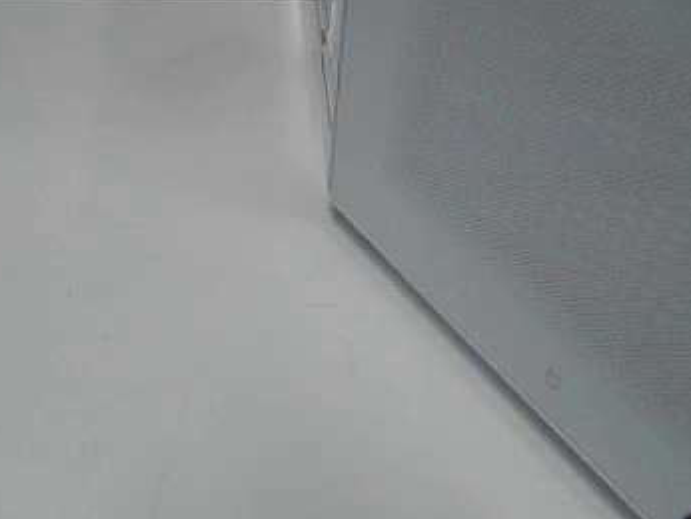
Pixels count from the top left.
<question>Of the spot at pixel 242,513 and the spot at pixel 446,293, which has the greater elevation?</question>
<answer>spot at pixel 446,293</answer>
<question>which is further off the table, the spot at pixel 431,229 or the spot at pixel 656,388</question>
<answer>spot at pixel 656,388</answer>
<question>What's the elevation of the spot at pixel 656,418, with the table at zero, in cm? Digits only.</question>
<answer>6.0</answer>
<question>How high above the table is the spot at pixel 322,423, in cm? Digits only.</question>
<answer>0.0</answer>
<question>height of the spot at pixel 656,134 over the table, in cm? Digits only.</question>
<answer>16.6</answer>
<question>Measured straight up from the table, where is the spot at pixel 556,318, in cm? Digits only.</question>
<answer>6.4</answer>
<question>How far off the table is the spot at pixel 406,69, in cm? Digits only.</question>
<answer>11.6</answer>
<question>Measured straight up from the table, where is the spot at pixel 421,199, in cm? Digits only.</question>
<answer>6.1</answer>
